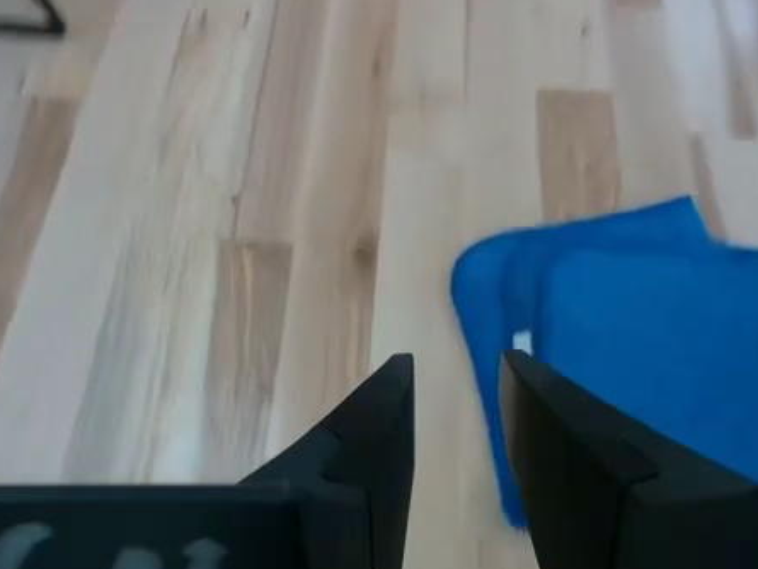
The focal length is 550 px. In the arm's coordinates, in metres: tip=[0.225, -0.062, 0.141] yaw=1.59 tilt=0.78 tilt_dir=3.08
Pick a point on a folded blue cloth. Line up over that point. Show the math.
Folded blue cloth: at (654, 360)
Going straight down, the gripper lands at: (401, 463)
Offset right in the picture ~ 0.120 m
Offset up in the picture ~ 0.046 m
Picture right, in the arm's axes = (cos(yaw), sin(yaw)) = (cos(1.59), sin(1.59)) = (-0.019, 1.000)
Picture up, in the arm's axes = (-sin(yaw), cos(yaw)) = (-1.000, -0.019)
Move = offset right * picture right + offset up * picture up = 0.120 * (-0.019, 1.000) + 0.046 * (-1.000, -0.019) = (-0.048, 0.119) m
New position = tip + move = (0.225, -0.062) + (-0.048, 0.119) = (0.177, 0.057) m
Length of the move = sqrt((-0.048)**2 + 0.119**2) = 0.128 m
Lined up to begin with (within 0.02 m)? 0.128 >= 0.02, so no
